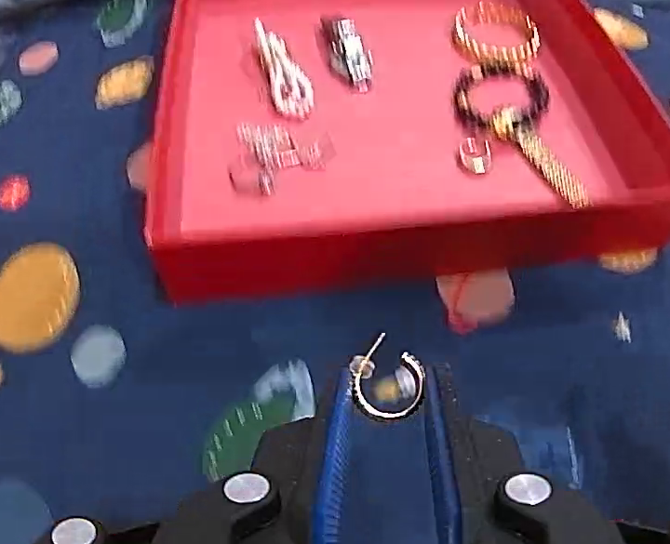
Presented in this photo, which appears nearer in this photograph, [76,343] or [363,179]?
[76,343]

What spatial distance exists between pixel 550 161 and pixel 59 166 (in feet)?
0.864

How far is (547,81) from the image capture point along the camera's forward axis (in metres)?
0.324

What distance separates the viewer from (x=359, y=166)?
0.927 feet

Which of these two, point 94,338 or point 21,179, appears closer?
point 94,338

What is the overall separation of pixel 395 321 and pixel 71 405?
14.0 cm

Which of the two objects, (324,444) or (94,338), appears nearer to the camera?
(324,444)

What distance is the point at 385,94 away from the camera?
12.26 inches

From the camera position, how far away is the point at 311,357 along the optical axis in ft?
0.753

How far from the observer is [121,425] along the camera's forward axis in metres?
0.212

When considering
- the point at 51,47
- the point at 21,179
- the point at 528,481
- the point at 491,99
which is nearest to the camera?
the point at 528,481

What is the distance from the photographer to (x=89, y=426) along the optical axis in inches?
8.27

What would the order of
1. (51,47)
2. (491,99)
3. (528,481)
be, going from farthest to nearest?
1. (51,47)
2. (491,99)
3. (528,481)

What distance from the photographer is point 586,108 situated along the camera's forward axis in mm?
310

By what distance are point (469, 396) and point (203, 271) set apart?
115mm

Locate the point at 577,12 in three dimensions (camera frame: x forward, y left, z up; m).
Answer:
(0.303, -0.147, 0.159)

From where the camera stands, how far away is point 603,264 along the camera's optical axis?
0.254 metres

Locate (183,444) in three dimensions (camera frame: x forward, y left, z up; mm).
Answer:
(209, 59, -66)

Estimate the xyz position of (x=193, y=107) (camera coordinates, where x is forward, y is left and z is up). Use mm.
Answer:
(301, 79, 89)

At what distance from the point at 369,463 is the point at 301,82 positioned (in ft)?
0.663

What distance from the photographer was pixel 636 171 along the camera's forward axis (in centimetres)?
27.0

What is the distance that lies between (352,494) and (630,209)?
0.533ft

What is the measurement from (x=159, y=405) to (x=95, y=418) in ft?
0.092
